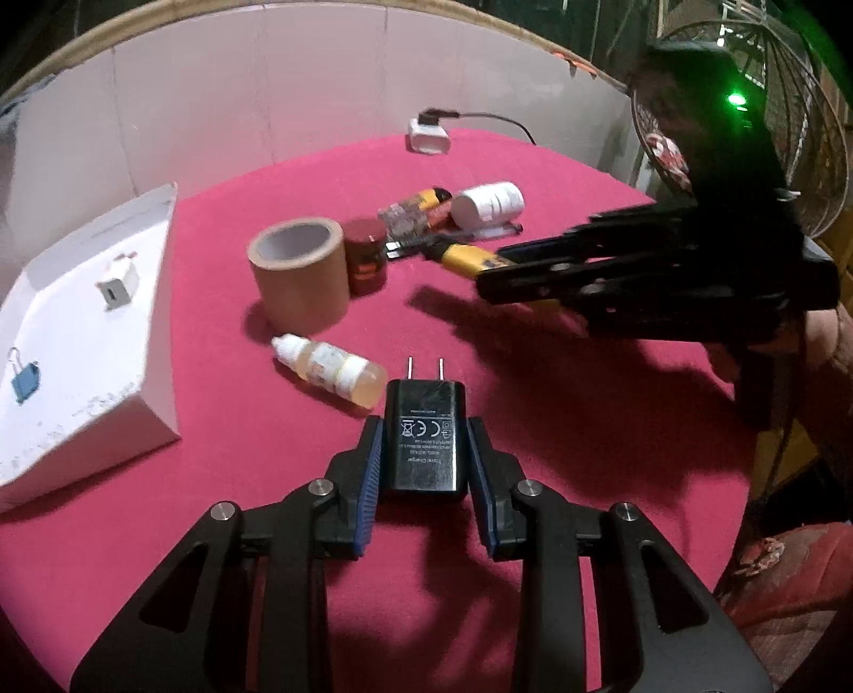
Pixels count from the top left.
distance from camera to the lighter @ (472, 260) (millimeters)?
Approx. 167 mm.

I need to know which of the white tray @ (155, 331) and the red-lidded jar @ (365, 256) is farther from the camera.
The red-lidded jar.

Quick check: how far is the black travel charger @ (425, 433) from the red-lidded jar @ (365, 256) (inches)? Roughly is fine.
Approx. 4 in.

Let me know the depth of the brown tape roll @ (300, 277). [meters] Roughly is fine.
Approx. 0.15 m.

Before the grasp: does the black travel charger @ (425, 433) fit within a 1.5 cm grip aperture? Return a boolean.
False

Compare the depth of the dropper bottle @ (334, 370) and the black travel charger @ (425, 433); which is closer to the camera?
The black travel charger.

